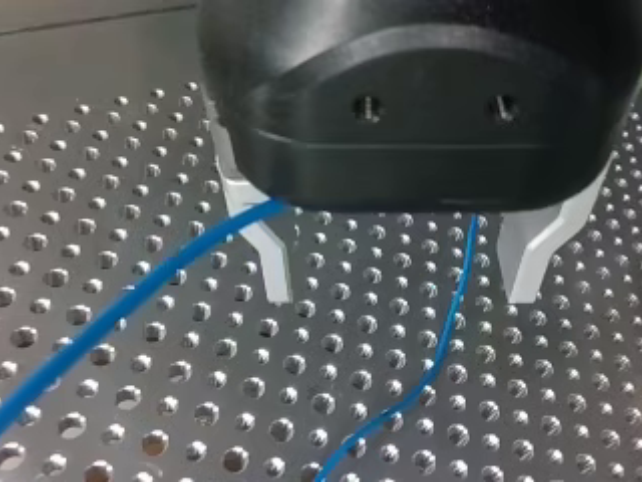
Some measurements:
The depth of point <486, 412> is 26 centimetres.
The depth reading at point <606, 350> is 29 centimetres.
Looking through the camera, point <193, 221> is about 28 centimetres away.
